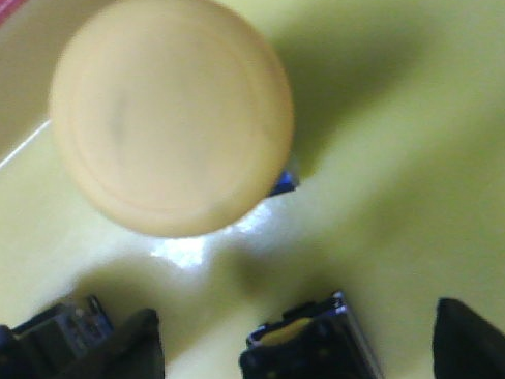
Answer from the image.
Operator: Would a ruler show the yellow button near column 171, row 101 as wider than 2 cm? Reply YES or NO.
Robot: YES
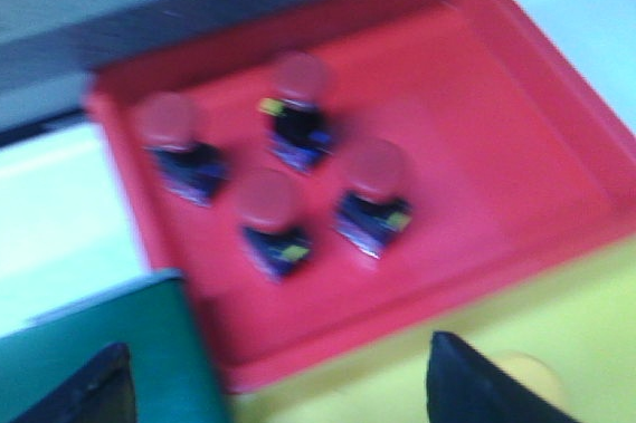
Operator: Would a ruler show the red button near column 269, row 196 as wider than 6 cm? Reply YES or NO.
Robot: NO
